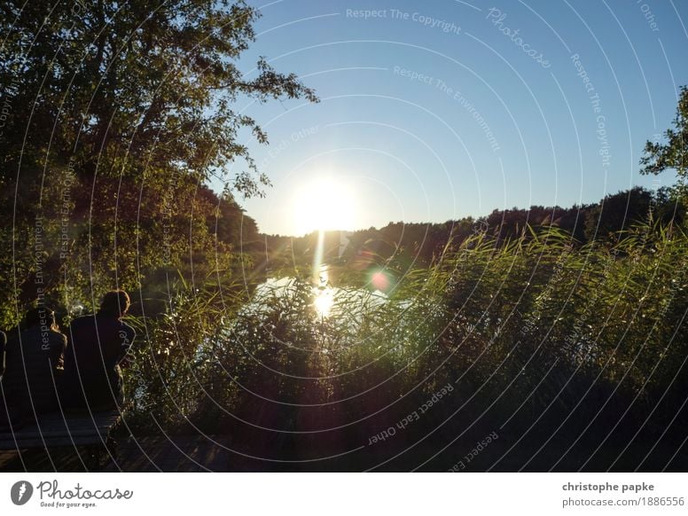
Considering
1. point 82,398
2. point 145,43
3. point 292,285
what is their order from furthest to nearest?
point 145,43 > point 292,285 > point 82,398

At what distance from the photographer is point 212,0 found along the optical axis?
18.1 m

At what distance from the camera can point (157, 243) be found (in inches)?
716

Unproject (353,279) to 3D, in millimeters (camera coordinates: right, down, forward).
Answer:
(132, 308, 9484)

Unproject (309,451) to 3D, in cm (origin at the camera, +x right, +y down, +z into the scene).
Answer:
(-41, 231, 799)

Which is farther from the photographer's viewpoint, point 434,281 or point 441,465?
point 434,281

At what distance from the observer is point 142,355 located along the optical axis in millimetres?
9273

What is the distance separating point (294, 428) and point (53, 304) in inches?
516

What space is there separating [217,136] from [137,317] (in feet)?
32.6

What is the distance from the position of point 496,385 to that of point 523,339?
808 mm

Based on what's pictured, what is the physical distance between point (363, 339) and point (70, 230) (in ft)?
31.9

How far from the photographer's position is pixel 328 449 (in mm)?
8024

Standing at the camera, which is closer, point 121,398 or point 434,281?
point 121,398

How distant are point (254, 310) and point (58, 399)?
8.51 feet

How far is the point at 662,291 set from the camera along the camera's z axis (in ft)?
32.8

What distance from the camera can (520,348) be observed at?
30.5 ft

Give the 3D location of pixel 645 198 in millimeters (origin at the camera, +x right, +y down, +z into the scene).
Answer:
(14301, -2835, 31612)

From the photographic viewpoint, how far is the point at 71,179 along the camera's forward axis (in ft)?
48.7

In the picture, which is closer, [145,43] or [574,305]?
[574,305]

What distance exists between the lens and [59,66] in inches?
569

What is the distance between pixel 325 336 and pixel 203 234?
11654 millimetres

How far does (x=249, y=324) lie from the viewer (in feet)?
28.7

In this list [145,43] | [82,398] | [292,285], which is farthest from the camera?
[145,43]
